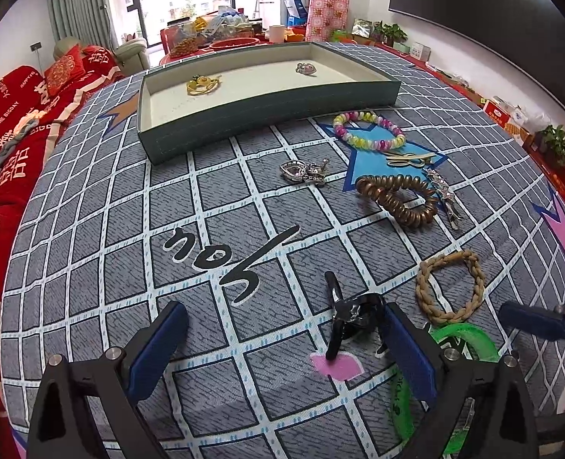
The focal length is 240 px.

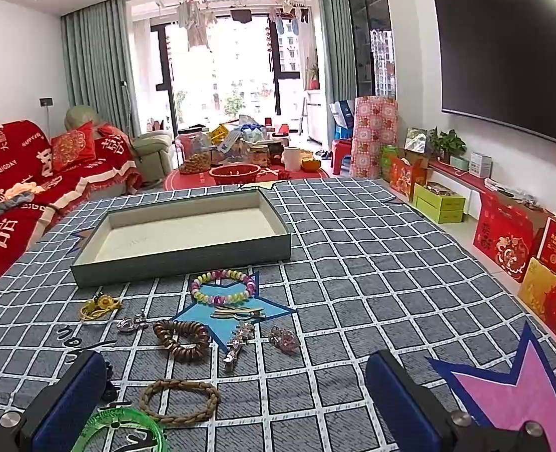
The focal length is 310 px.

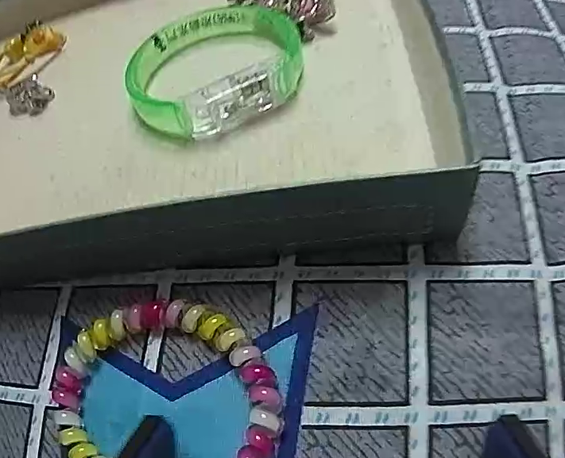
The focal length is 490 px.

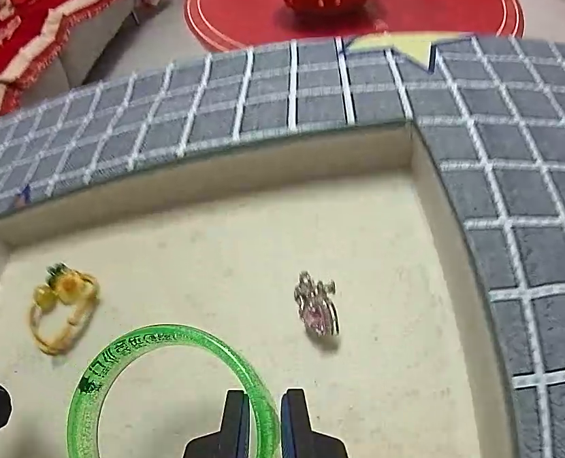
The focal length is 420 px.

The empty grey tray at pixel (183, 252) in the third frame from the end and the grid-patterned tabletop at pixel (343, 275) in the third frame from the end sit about 0.193 meters from each other.
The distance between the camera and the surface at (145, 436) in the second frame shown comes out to 0.165 meters.
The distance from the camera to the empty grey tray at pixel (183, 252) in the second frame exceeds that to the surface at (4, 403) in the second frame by 0.196 meters.
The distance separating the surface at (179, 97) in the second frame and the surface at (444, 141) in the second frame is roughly 3.851 meters.
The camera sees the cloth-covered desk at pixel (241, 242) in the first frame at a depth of 0.136 meters.
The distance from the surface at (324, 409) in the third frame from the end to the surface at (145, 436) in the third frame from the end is 0.132 meters.
